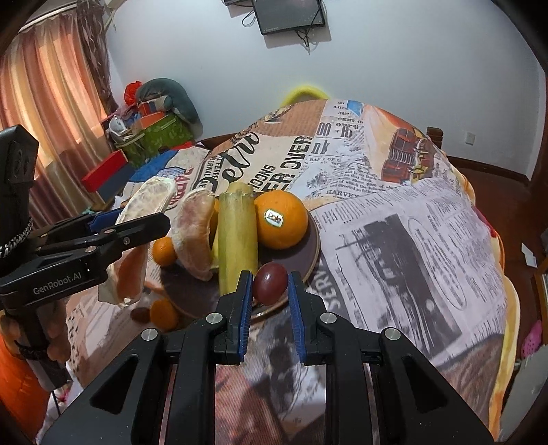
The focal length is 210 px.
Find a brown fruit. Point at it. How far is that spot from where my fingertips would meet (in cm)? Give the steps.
Where the fingertips would meet: at (269, 285), depth ≈ 12.9 cm
Brown fruit: at (271, 278), depth ≈ 11.8 cm
Ahead = object depth − fingertip depth = 11.8 − 12.9 = -1.1 cm
Right of the fingertips ≈ 0.1 cm
Down from the fingertips ≈ -0.7 cm
Total distance = √(ahead² + right² + down²) = √((-1.1)² + 0.1² + (-0.7)²) = 1.3 cm
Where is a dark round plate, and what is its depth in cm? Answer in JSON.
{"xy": [195, 297], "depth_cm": 21.1}
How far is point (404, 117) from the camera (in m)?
1.056
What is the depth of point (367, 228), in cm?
23.0
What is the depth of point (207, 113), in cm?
148.6
